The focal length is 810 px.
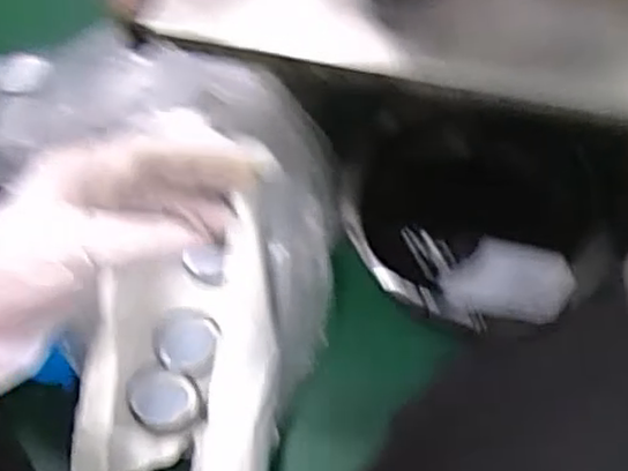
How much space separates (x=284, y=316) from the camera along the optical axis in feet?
2.700

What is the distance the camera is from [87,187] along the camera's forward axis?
354 millimetres

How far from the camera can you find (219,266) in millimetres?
841

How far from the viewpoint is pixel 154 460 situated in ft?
2.375

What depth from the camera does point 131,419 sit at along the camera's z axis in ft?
2.468

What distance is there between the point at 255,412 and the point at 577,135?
0.421 meters

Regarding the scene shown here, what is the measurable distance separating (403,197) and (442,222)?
0.052m

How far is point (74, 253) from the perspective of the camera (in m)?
0.319

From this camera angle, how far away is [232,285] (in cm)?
84.8

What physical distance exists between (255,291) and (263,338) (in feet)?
0.166

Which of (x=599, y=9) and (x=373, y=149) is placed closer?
(x=599, y=9)

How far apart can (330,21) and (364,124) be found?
0.252 meters

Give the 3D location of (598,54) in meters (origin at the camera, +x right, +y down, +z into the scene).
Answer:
(0.211, -0.134, 0.596)

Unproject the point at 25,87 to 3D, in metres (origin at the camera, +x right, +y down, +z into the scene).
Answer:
(-0.356, -0.184, 1.017)

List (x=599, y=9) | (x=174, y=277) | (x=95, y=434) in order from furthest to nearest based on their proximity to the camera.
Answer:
(x=174, y=277) > (x=95, y=434) > (x=599, y=9)

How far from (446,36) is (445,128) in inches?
10.12

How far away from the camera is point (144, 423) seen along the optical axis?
75.6 centimetres

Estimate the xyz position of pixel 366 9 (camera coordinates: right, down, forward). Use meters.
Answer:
(0.041, -0.174, 0.627)

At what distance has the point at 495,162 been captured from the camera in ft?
2.830

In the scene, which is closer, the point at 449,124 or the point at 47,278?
the point at 47,278

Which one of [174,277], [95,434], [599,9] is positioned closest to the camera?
[599,9]

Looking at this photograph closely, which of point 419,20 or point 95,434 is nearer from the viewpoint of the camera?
point 419,20

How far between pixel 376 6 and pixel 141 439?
426mm
